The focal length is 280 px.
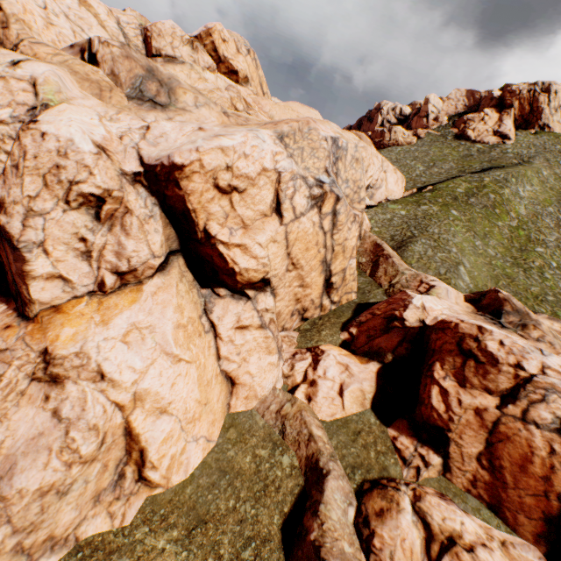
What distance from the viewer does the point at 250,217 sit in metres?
17.6

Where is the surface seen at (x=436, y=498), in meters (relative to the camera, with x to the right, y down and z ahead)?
(7.46, 10.45, 13.45)

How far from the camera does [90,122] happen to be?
655 inches

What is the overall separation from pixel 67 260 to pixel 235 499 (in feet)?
48.3

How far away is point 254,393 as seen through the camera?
18.0 meters

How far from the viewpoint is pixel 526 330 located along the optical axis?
22422 mm

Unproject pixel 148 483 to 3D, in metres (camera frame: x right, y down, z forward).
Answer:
(-6.22, 9.57, 13.23)

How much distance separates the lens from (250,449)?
15492mm

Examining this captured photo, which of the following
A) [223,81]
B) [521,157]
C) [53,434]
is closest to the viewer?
[53,434]

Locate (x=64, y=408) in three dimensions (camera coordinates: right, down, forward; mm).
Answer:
(-9141, 5433, 11867)

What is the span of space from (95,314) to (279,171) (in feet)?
43.8

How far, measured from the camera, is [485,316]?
24938mm

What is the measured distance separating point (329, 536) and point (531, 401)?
11988 millimetres

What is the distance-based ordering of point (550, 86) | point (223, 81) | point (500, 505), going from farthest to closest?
point (550, 86) → point (223, 81) → point (500, 505)

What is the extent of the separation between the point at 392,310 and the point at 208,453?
53.9 ft

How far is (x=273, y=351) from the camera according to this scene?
18750mm

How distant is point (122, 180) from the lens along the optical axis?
1564cm

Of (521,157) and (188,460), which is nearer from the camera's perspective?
(188,460)

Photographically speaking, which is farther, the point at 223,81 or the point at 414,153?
the point at 414,153

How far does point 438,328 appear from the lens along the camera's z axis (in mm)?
18562

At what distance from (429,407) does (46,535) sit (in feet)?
61.1

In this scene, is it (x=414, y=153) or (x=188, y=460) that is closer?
(x=188, y=460)

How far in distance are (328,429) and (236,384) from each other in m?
6.23
